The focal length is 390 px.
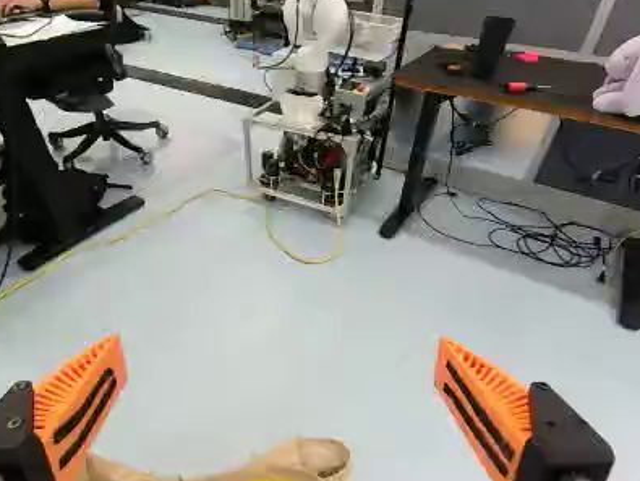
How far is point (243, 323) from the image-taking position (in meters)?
1.253

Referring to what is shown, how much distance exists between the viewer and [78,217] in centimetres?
149.2

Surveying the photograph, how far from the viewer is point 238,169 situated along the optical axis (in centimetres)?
209.2

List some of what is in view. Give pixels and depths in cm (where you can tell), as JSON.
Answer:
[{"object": "yellow cable", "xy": [219, 195]}, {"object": "dark table", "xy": [566, 104], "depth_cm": 117.1}]

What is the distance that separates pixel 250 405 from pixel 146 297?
0.572 m

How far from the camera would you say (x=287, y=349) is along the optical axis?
3.883 ft

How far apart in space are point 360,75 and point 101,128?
4.639 feet

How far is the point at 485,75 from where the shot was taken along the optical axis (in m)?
1.330

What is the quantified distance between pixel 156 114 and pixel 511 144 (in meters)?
2.225

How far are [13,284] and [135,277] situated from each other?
442 millimetres

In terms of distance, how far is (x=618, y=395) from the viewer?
1149 mm

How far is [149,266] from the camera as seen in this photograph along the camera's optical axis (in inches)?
56.60

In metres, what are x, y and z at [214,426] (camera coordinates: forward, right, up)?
(0.969, -0.276, -0.490)

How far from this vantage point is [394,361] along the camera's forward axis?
118.2cm

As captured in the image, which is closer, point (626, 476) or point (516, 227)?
point (626, 476)

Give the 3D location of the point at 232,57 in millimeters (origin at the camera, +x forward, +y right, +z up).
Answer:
(3806, -852, 1766)

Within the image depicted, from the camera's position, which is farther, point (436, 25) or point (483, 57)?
point (436, 25)

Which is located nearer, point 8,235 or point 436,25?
point 8,235
